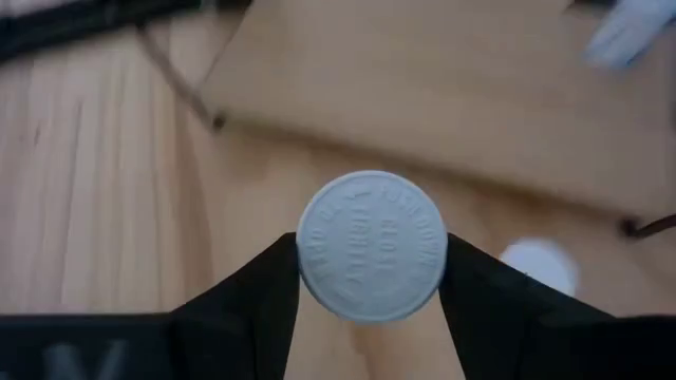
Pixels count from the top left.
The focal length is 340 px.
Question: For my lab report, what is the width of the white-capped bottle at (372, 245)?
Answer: 4.2 cm

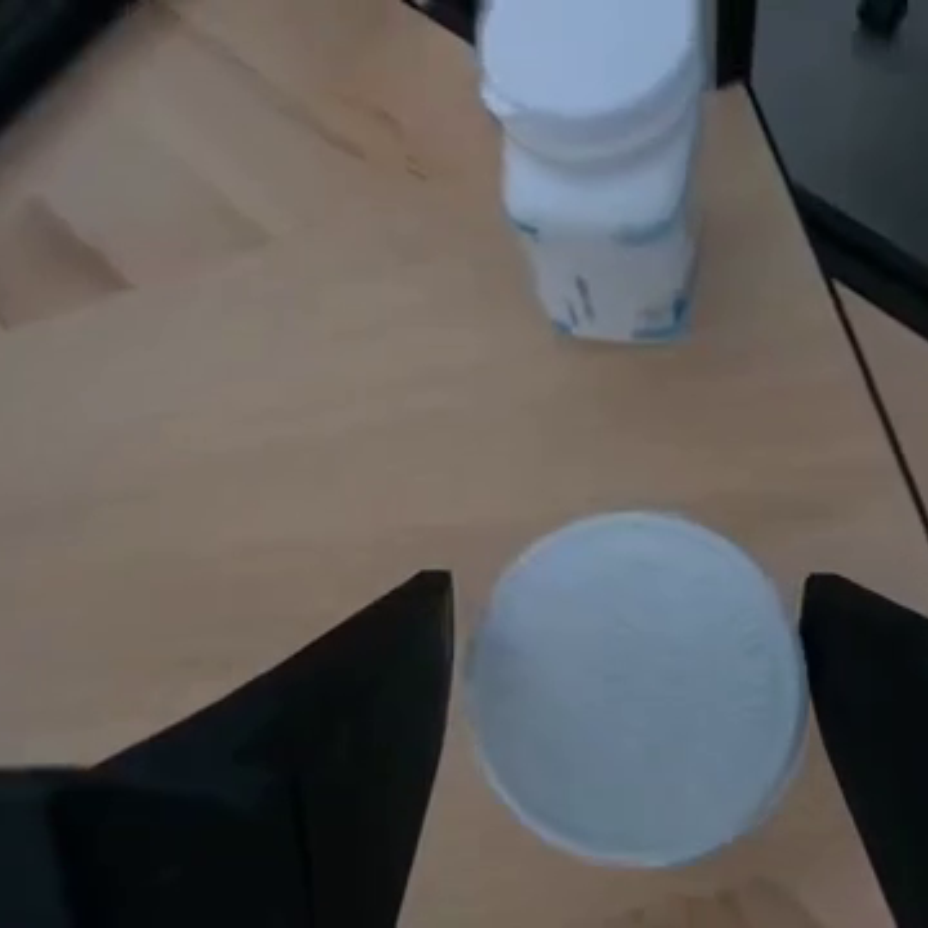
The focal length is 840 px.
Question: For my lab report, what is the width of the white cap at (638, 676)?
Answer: 4.0 cm

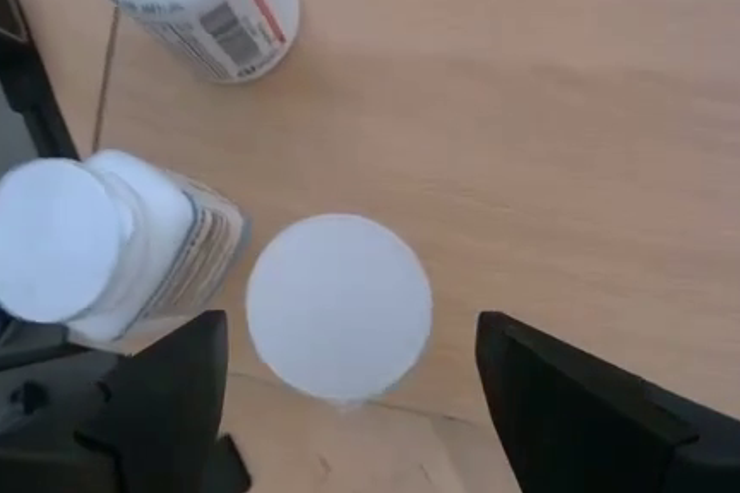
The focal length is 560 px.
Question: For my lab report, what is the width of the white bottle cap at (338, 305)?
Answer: 4.4 cm

